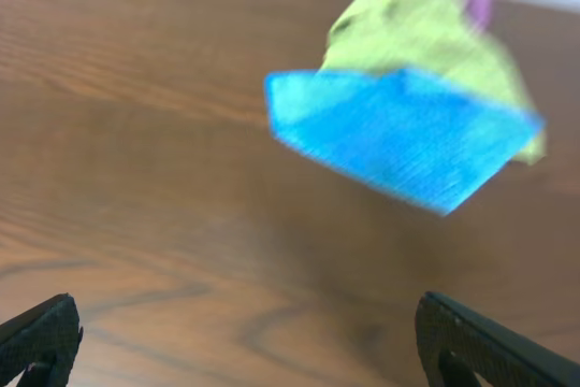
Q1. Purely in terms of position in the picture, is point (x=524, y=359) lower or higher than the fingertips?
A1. Lower

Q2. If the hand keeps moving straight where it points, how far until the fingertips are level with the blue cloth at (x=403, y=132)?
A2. Around 287 mm

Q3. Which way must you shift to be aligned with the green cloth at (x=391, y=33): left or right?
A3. Right

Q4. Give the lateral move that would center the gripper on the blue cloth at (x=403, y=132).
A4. Right by 168 mm

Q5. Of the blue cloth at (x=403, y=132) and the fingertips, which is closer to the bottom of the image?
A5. The fingertips

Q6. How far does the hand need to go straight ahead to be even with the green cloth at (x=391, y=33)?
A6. Around 351 mm

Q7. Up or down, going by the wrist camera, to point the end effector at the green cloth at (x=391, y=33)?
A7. Up

